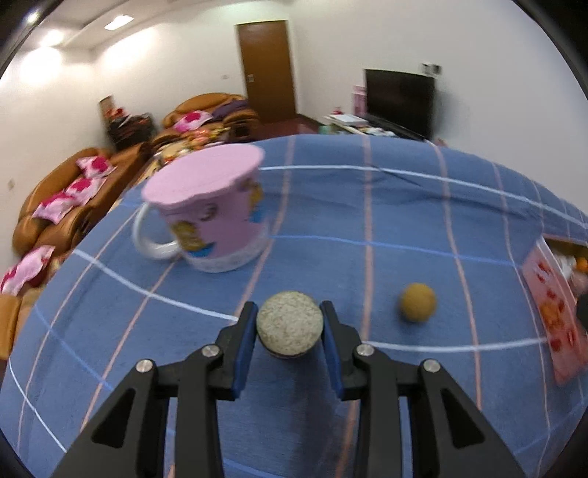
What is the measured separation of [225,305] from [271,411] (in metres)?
0.09

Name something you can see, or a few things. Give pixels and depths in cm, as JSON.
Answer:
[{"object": "small yellow-brown fruit", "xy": [418, 302], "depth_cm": 12.2}, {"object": "round fruit", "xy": [289, 324], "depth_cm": 10.1}, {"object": "pink cartoon mug", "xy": [217, 217], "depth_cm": 14.8}, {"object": "blue checked cloth", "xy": [404, 206], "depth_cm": 20.5}]

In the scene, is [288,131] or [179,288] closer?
[179,288]

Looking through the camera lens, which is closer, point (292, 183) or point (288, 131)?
point (292, 183)

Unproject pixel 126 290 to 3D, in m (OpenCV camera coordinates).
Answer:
(-0.150, 0.037, 0.170)

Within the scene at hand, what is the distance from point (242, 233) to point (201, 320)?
0.239ft

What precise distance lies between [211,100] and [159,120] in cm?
105.3

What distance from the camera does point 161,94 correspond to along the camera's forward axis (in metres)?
2.66

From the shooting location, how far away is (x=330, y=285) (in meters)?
0.16

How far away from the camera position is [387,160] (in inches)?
8.38

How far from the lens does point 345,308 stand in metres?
0.15

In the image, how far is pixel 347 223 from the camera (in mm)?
209

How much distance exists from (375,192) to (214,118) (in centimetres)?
322.3

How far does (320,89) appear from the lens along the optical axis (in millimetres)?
2604

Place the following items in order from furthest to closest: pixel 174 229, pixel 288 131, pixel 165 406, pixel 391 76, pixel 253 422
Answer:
pixel 288 131
pixel 391 76
pixel 174 229
pixel 253 422
pixel 165 406

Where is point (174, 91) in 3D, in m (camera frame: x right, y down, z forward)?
(-1.893, -2.700, 2.719)

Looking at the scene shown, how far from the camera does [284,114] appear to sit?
3600mm

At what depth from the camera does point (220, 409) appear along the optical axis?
0.10m
